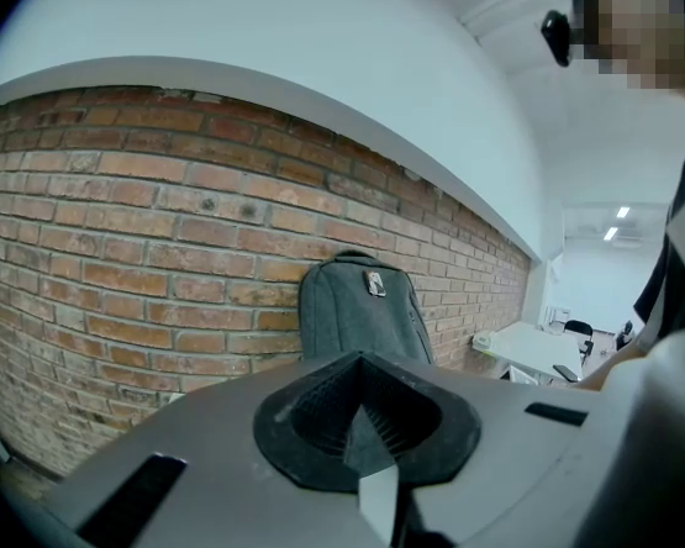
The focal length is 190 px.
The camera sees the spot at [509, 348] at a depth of 78 cm.
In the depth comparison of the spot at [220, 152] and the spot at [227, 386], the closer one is the spot at [227, 386].
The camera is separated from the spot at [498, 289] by 100 cm.
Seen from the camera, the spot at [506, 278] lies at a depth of 106 cm.
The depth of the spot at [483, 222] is 79 cm.
